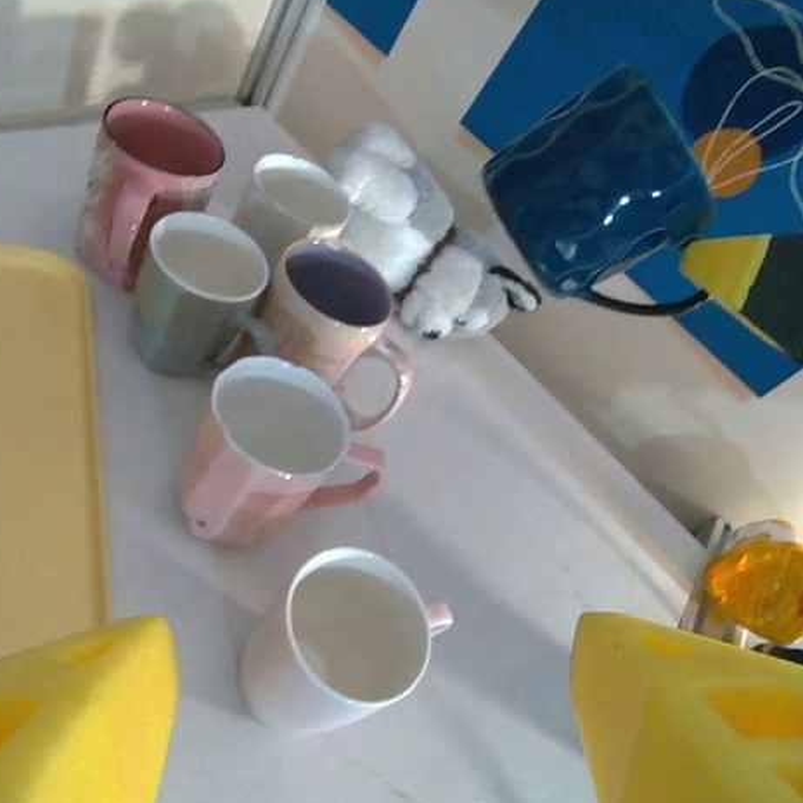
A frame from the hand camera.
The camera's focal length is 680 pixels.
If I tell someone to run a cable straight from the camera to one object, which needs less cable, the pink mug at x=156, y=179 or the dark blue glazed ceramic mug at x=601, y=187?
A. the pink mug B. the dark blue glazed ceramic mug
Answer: B
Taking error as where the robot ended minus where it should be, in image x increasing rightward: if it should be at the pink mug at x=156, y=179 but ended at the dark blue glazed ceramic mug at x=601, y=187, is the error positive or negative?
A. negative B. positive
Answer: B
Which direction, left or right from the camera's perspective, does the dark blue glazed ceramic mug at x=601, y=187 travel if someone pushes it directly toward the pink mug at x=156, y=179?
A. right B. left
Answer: B
